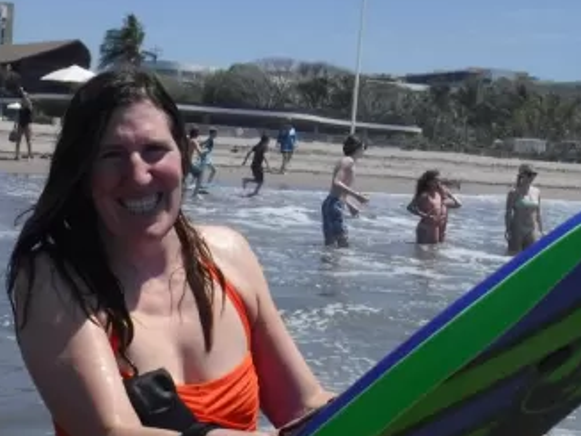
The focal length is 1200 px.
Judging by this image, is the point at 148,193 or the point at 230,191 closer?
the point at 148,193

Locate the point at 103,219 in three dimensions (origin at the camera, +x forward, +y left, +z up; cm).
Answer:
(223, 35, 0)

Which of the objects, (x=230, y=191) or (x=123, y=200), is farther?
(x=230, y=191)

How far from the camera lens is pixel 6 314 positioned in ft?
29.3

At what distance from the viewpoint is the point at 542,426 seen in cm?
234

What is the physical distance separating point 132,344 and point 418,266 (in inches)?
486

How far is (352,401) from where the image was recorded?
1796 mm

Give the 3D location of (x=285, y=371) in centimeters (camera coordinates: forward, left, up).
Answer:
(244, 1, -31)

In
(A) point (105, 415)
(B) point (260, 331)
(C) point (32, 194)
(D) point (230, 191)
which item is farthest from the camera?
(D) point (230, 191)

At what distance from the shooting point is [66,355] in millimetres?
2037

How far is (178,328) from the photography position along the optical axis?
2.23 metres

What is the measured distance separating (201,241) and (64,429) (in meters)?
0.51

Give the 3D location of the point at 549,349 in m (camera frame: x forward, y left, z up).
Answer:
(2.03, -0.43, -0.22)

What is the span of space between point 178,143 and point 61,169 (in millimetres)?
232

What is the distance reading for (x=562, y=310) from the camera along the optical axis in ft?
6.44

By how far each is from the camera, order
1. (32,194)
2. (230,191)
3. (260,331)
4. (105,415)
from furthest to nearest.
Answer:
(230,191)
(32,194)
(260,331)
(105,415)

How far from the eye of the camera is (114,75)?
226 centimetres

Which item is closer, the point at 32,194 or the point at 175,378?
the point at 175,378

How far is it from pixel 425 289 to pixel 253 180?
13.5 m

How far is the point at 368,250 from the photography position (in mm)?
15948

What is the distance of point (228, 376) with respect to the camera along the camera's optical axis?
225 cm

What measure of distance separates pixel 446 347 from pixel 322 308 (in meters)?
8.36

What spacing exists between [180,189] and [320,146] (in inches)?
1884
